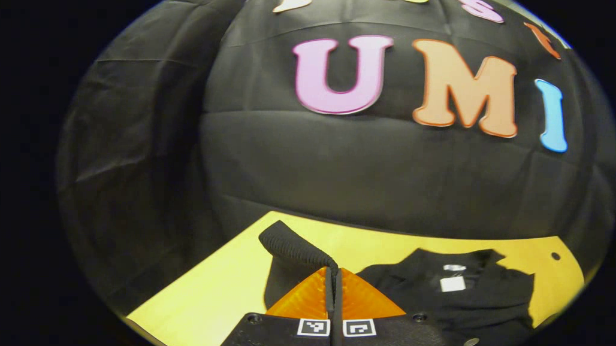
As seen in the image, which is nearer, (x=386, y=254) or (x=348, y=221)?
(x=386, y=254)

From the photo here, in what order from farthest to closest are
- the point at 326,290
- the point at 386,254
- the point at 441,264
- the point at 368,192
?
the point at 368,192 > the point at 386,254 > the point at 441,264 > the point at 326,290

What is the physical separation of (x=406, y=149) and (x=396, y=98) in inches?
6.04

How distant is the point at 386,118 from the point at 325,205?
33.4 cm

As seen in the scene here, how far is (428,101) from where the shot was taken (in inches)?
14.69

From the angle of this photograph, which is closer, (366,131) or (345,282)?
(345,282)

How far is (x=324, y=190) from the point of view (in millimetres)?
552

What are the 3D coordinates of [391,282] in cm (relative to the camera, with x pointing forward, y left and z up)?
(28.3, -15.3, -24.1)

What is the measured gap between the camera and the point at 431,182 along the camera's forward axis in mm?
429

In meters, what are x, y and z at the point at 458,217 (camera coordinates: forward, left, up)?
(0.412, -0.436, -0.149)

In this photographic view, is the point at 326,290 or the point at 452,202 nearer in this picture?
the point at 326,290

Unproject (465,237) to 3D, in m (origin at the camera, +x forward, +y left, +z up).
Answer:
(0.410, -0.488, -0.232)

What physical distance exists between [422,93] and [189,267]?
1096mm

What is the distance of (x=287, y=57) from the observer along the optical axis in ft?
1.742

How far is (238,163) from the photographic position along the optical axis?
658 millimetres

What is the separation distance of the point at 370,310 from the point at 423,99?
50.1 centimetres

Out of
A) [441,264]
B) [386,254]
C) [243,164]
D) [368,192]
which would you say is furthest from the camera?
[243,164]

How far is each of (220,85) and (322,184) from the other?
61.0cm

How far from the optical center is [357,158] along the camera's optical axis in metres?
0.489

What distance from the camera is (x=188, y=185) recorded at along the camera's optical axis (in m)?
0.675

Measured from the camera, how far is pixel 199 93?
0.642 m

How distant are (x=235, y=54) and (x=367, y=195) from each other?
2.668 feet

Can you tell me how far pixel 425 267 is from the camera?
0.303 meters
